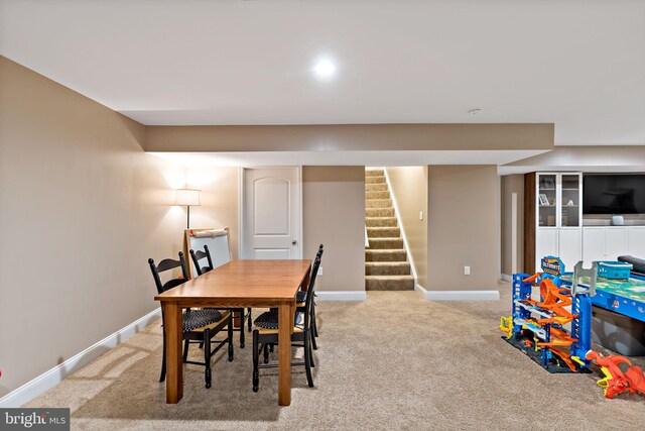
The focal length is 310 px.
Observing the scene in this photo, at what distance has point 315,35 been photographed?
176 centimetres

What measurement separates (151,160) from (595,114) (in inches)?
190

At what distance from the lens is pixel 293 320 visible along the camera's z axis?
2234mm

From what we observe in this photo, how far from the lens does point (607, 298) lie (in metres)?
2.58

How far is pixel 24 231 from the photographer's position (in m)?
2.15

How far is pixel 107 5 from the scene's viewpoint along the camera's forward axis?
4.91 ft

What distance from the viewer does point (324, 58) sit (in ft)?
6.61

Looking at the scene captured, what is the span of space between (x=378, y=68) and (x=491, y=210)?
135 inches

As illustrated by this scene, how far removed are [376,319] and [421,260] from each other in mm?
1555

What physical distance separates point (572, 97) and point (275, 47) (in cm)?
257

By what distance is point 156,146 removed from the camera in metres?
3.55

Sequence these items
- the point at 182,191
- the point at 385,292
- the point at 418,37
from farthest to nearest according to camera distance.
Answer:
the point at 385,292, the point at 182,191, the point at 418,37

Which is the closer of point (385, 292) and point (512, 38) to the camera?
point (512, 38)

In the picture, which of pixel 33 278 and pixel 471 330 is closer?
pixel 33 278

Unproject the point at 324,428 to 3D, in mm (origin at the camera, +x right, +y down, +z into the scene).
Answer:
(9, 1278, 1873)

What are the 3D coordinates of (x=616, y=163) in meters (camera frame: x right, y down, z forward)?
(4.47, -0.80, 4.74)

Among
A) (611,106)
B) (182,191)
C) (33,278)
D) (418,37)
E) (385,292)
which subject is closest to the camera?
(418,37)

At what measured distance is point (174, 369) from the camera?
2111 millimetres

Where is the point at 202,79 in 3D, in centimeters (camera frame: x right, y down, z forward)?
(-90, -102, 233)

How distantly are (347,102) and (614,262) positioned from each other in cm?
318

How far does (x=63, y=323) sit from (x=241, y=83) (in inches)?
92.3

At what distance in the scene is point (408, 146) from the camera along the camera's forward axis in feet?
11.6

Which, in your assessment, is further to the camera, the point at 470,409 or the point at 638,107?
the point at 638,107
